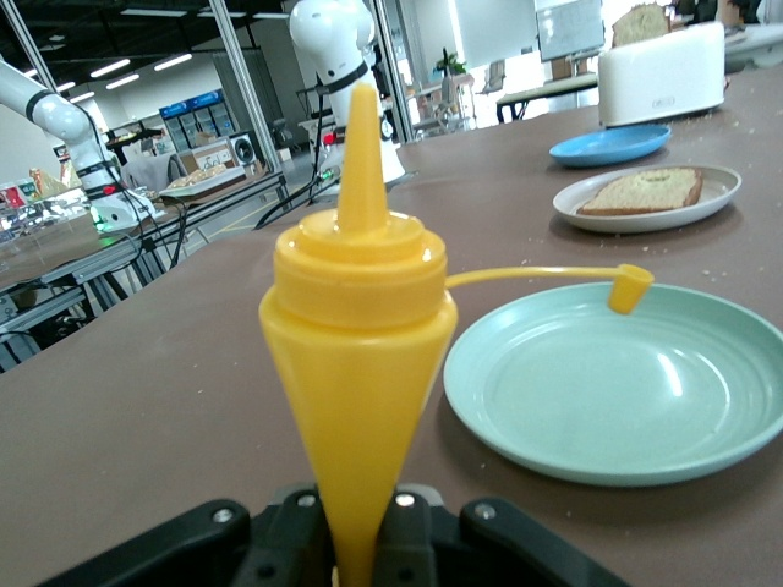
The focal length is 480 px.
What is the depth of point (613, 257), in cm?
47.5
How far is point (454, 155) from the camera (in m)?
1.225
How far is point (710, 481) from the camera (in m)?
0.228
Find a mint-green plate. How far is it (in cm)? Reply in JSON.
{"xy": [662, 394], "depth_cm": 28.2}
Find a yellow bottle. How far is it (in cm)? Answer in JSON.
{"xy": [357, 312], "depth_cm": 8.7}
